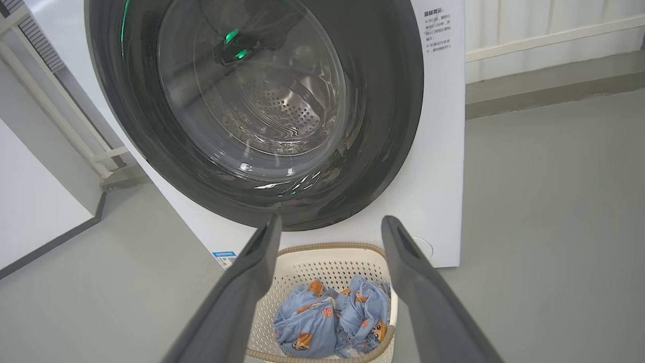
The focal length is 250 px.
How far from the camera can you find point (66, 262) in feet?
3.38

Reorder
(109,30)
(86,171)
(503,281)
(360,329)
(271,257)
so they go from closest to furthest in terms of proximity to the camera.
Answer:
(271,257), (109,30), (360,329), (503,281), (86,171)

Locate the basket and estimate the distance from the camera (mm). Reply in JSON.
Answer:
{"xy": [328, 261], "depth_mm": 548}

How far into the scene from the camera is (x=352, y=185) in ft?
1.30

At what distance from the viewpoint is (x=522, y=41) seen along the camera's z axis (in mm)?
975

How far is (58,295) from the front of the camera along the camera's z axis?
2.801 feet

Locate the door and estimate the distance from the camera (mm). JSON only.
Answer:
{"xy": [390, 114], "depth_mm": 319}

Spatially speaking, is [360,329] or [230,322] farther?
[360,329]

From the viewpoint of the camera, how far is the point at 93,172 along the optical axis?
1418 mm

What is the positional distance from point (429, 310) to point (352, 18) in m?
0.30

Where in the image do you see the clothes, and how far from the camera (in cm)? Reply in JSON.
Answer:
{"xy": [328, 317], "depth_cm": 45.5}

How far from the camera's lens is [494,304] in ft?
1.51

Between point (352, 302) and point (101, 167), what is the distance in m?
1.71

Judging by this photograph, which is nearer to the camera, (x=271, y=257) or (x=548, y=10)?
(x=271, y=257)

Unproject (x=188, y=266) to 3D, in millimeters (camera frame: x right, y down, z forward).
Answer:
(-417, 265, 788)

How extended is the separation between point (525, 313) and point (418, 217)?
0.815 ft

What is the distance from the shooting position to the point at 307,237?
540 mm

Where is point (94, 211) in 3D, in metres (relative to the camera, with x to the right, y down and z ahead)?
(-1.162, 0.151, 1.261)

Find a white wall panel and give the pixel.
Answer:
(30, 201)

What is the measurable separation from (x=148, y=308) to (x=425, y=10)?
0.91 meters

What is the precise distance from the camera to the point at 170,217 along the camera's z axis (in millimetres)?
1086
